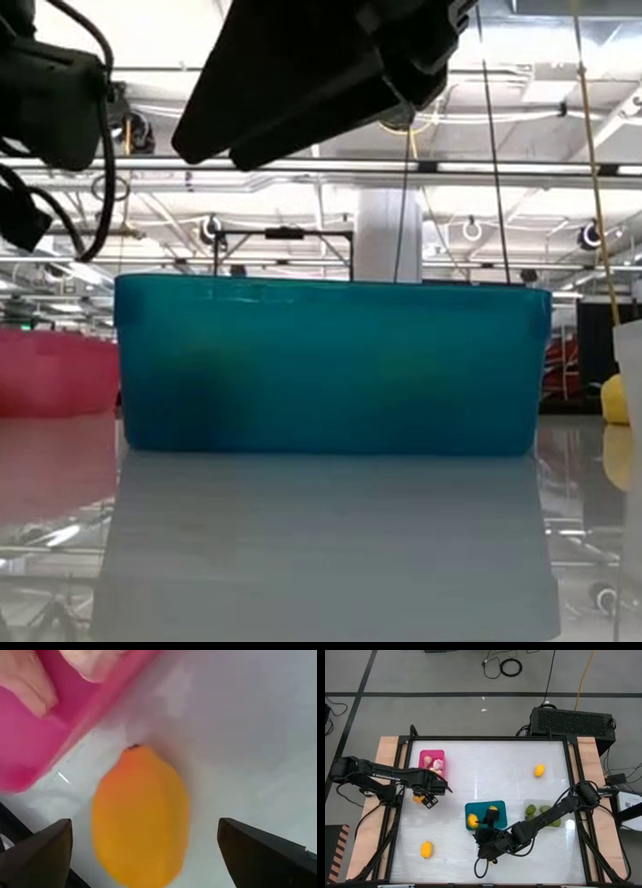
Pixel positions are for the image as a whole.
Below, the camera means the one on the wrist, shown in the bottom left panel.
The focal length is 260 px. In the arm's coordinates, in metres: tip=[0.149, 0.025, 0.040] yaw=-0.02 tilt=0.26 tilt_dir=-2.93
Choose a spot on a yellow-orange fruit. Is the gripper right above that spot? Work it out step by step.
Yellow-orange fruit: pixel (140, 820)
Spot straight below the gripper: (146, 827)
Gap right in the image ≈ -0.003 m
Gap up in the image ≈ 0.003 m
Image right, in the arm's axes = (cos(yaw), sin(yaw)) = (cos(-0.02), sin(-0.02)) = (1.000, -0.020)
Image up, in the arm's axes = (-sin(yaw), cos(yaw)) = (0.020, 1.000)
Move = gap right × image right + gap up × image up = -0.003 × (1.000, -0.020) + 0.003 × (0.020, 1.000) = (-0.003, 0.003) m
New position = tip + move = (0.149, 0.025) + (-0.003, 0.003) = (0.146, 0.028) m
Distance to move = √((-0.003)² + 0.003²) = 0.004 m
Lined up (within 0.02 m)? 0.004 < 0.02, so yes
